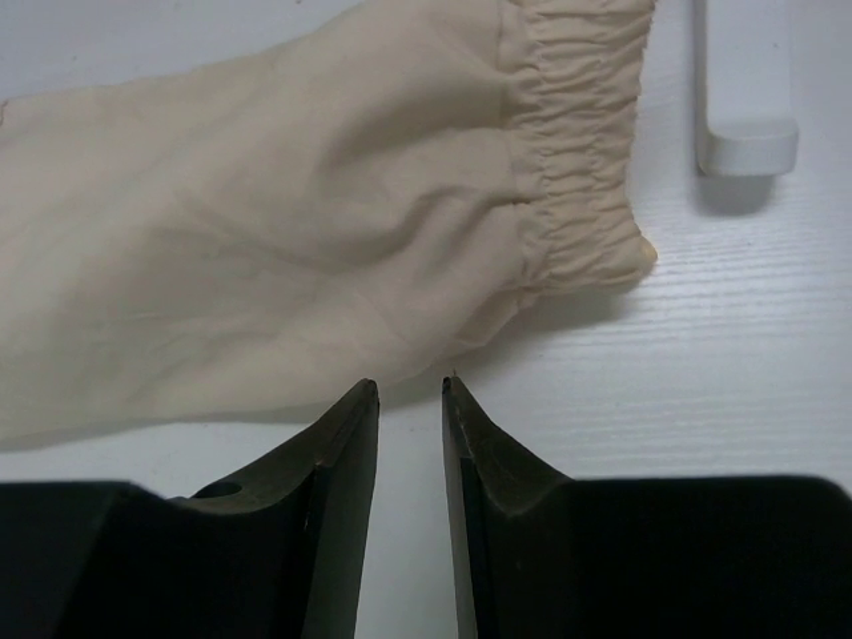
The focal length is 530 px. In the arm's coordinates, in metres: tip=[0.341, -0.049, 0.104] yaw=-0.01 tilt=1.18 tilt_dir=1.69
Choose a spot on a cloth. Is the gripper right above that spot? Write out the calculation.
Cloth: at (309, 216)
Spot straight below the gripper: (476, 418)
Offset right in the image ≈ -0.036 m
Offset up in the image ≈ 0.061 m
Image right, in the arm's axes = (cos(yaw), sin(yaw)) = (cos(-0.01), sin(-0.01)) = (1.000, -0.010)
Image up, in the arm's axes = (-sin(yaw), cos(yaw)) = (0.010, 1.000)
Move = offset right × image right + offset up × image up = -0.036 × (1.000, -0.010) + 0.061 × (0.010, 1.000) = (-0.035, 0.061) m
Goal = tip + move = (0.341, -0.049) + (-0.035, 0.061) = (0.306, 0.012) m
Distance to move = √((-0.035)² + 0.061²) = 0.070 m
Lined up (within 0.02 m)? 0.070 ≥ 0.02, so no
